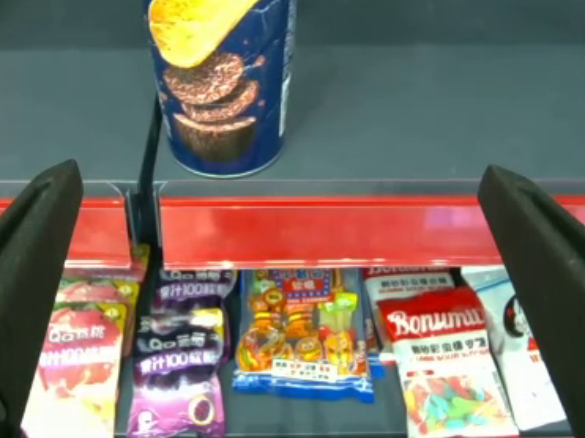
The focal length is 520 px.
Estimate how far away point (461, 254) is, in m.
0.277
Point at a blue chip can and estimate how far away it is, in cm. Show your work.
Position in the image: (213, 40)
Edges: (152, 44), (292, 44)
Size in pixels = 292 - 152 = 140 px
Physical size ≈ 6.4 cm
Depth = focal length × physical size / size in pixels = 520 × 6.4 / 140 = 23.8 cm
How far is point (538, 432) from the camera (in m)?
0.590
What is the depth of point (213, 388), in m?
0.606
